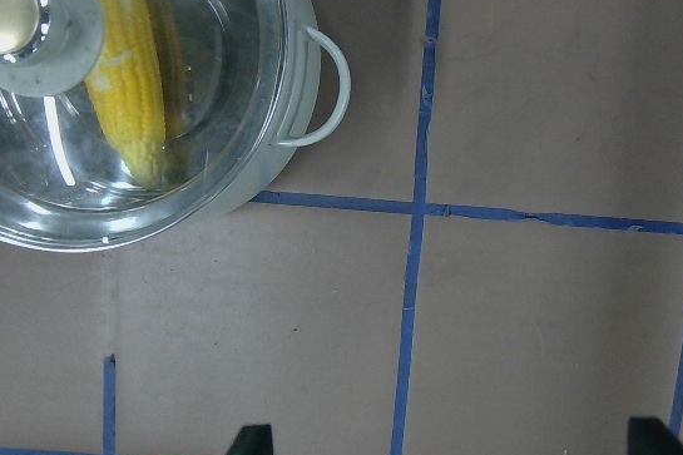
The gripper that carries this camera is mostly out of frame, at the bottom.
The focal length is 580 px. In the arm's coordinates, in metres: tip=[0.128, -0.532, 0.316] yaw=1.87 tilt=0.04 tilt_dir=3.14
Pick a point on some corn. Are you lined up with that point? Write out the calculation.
Corn: pixel (133, 85)
Going straight down, the gripper lands at: (415, 266)
Offset right in the image ≈ -0.177 m
Offset up in the image ≈ 0.134 m
Image right, in the arm's axes = (cos(yaw), sin(yaw)) = (cos(1.87), sin(1.87)) = (-0.295, 0.956)
Image up, in the arm's axes = (-sin(yaw), cos(yaw)) = (-0.956, -0.295)
Move = offset right × image right + offset up × image up = -0.177 × (-0.295, 0.956) + 0.134 × (-0.956, -0.295) = (-0.076, -0.209) m
New position = tip + move = (0.128, -0.532) + (-0.076, -0.209) = (0.052, -0.741) m
Length of the move = √((-0.076)² + (-0.209)²) = 0.222 m
Lined up (within 0.02 m)? 0.222 ≥ 0.02, so no
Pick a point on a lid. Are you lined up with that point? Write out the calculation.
Lid: pixel (213, 62)
Going straight down, the gripper lands at: (415, 266)
Offset right in the image ≈ -0.138 m
Offset up in the image ≈ 0.156 m
Image right, in the arm's axes = (cos(yaw), sin(yaw)) = (cos(1.87), sin(1.87)) = (-0.295, 0.956)
Image up, in the arm's axes = (-sin(yaw), cos(yaw)) = (-0.956, -0.295)
Move = offset right × image right + offset up × image up = -0.138 × (-0.295, 0.956) + 0.156 × (-0.956, -0.295) = (-0.108, -0.178) m
New position = tip + move = (0.128, -0.532) + (-0.108, -0.178) = (0.020, -0.710) m
Length of the move = √((-0.108)² + (-0.178)²) = 0.208 m
Lined up (within 0.02 m)? 0.208 ≥ 0.02, so no
